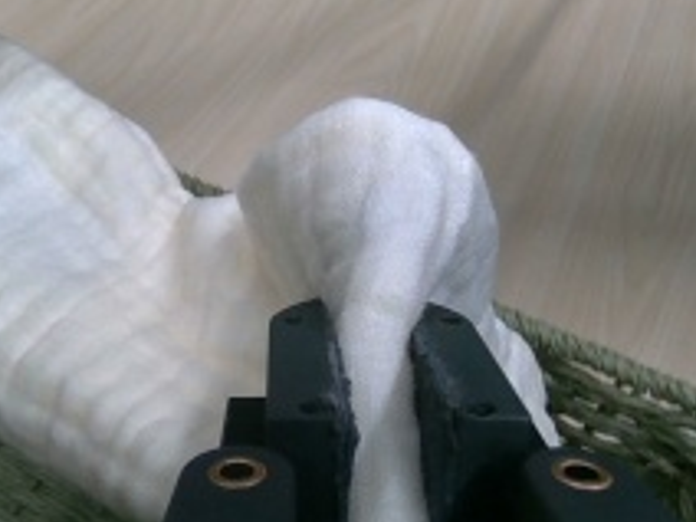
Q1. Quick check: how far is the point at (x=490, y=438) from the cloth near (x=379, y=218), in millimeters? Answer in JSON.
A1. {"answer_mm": 46}

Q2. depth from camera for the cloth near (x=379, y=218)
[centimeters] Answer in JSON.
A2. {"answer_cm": 11.4}

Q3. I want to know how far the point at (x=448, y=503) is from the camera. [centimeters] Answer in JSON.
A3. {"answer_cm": 7.8}

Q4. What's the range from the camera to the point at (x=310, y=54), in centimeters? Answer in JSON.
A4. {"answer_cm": 43.8}

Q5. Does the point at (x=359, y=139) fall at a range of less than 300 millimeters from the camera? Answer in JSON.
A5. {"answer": true}

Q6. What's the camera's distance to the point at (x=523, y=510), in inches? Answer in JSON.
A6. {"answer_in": 2.8}

